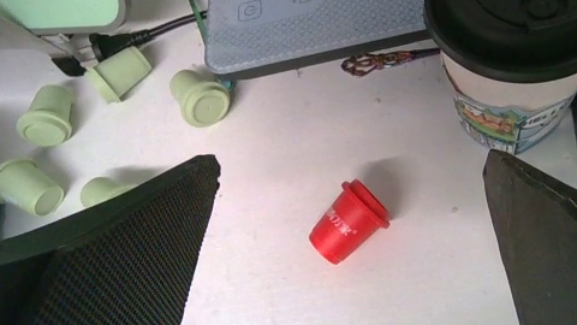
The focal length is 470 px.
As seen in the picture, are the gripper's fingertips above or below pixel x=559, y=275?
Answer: above
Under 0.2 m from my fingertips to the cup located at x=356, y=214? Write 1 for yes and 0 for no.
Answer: 1
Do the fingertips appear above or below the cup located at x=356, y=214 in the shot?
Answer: above
